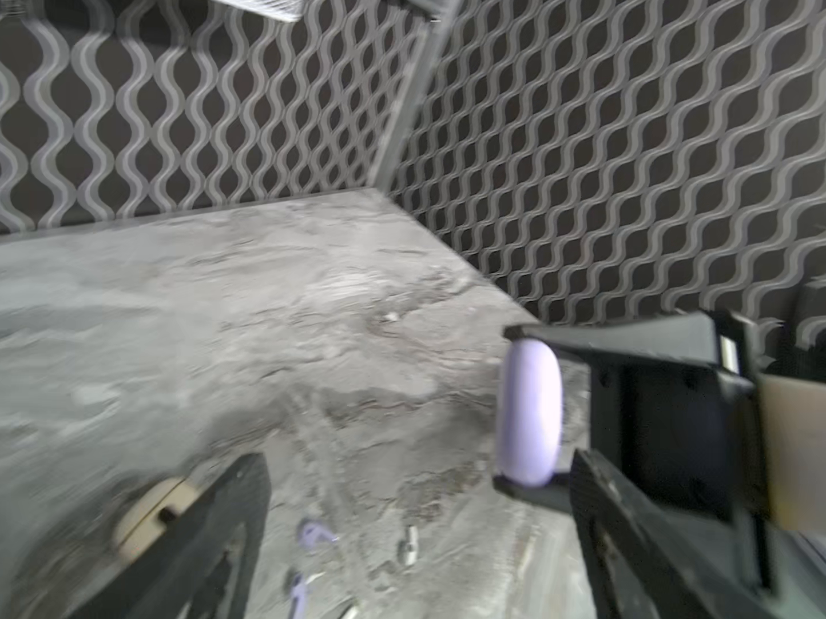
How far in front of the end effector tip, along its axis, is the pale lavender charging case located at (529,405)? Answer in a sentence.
For the fingertips to be even with the pale lavender charging case located at (529,405), the arm must advance 3.6 centimeters.
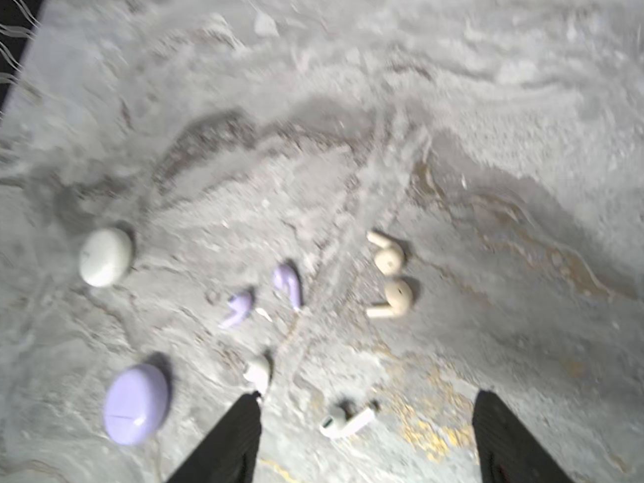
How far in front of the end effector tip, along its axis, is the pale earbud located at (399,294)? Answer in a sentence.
For the fingertips to be even with the pale earbud located at (399,294), the arm must advance 10.0 centimeters.
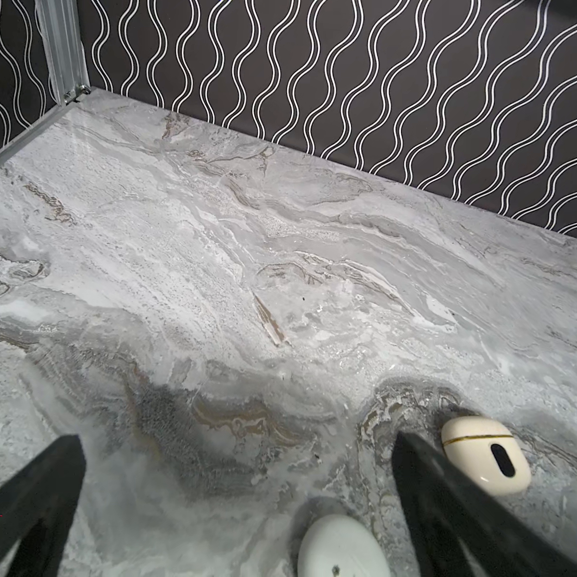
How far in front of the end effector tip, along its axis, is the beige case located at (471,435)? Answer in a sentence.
For the fingertips to be even with the beige case located at (471,435), the arm must advance 8.8 centimeters.
